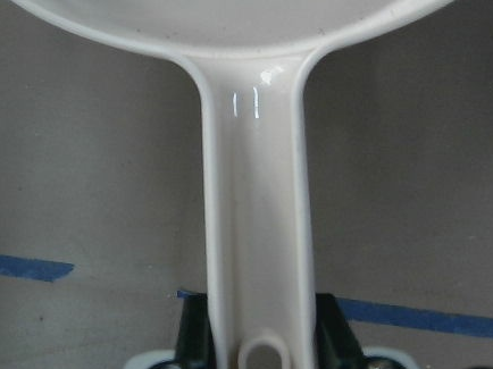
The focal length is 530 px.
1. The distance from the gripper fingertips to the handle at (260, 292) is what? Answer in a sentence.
The gap from the gripper tips to the handle at (260, 292) is around 17 mm.
